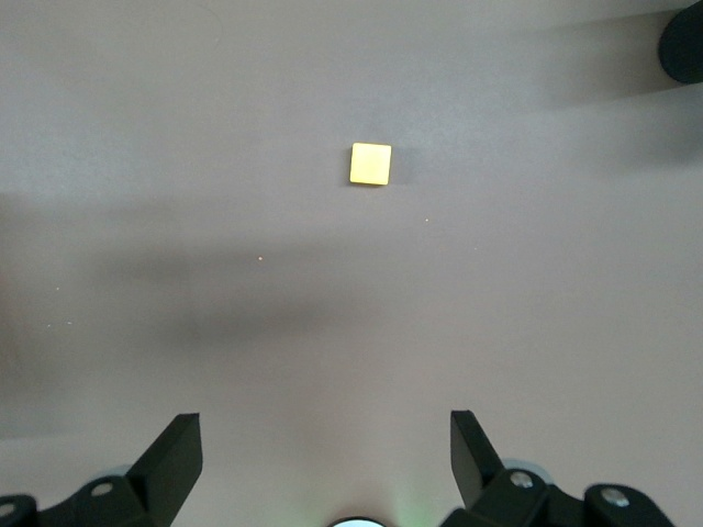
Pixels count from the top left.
pixel 44,91 depth value:
57.9 centimetres
spatial distance pixel 360,400 to pixel 480,273:
26.7 centimetres
pixel 521,247 distance to camera:
61.1 centimetres
pixel 480,273 depth (from camera):
62.0 centimetres
line length pixel 229,158 to pixel 529,251:
44.9 centimetres
pixel 229,158 observed depth:
59.4 centimetres
pixel 557,144 depth from viewpoint:
58.2 centimetres
